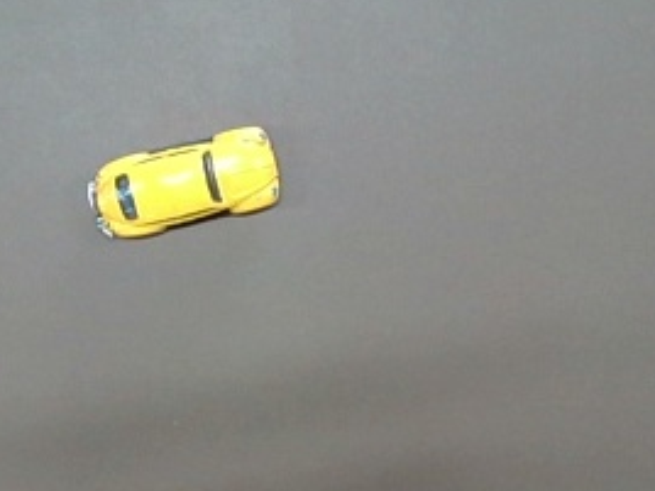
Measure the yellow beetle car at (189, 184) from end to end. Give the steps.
Real size ≈ 11.2 cm
Endpoints: (91, 209), (278, 162)
Size in pixels = √((278 − 91)² + (209 − 162)²) = 193 px
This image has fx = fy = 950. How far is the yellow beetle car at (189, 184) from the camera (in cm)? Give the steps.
Depth = focal length × real size / size in pixels = 950 × 11.2 / 193 = 55.1 cm
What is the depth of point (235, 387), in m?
0.59
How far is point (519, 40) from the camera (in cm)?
55.2
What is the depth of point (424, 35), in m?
0.55
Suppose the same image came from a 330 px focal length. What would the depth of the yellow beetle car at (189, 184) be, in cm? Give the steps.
Depth = focal length × real size / size in pixels = 330 × 11.2 / 193 = 19.2 cm
